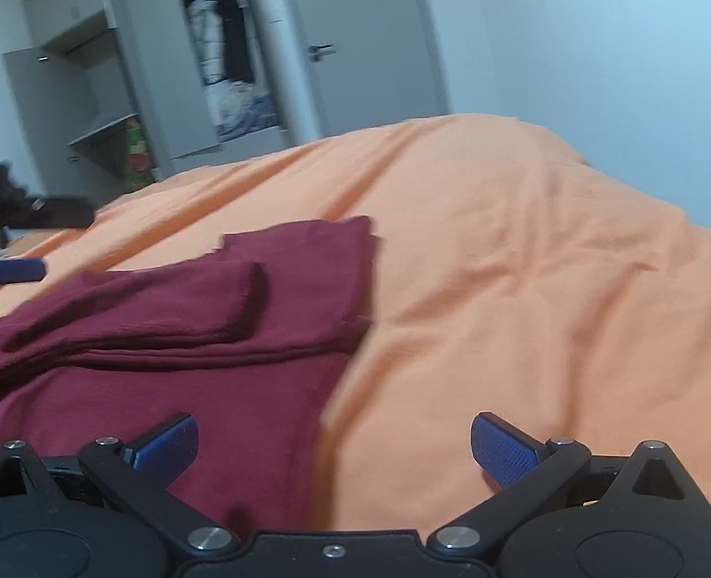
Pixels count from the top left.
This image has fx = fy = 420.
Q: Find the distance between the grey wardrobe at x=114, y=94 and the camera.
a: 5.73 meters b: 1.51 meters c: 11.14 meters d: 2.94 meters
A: d
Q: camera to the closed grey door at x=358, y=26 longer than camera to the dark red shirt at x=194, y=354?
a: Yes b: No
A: a
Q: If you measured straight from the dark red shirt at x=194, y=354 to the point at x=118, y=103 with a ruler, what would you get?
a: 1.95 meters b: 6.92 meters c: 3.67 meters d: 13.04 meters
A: c
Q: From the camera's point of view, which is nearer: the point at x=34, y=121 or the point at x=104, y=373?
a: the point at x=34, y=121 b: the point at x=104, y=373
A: b
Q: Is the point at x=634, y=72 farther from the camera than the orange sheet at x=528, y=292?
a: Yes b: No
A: a
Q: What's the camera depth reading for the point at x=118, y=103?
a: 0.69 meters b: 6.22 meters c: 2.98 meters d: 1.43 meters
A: c
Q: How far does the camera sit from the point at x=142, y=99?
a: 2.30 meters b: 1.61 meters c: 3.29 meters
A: a
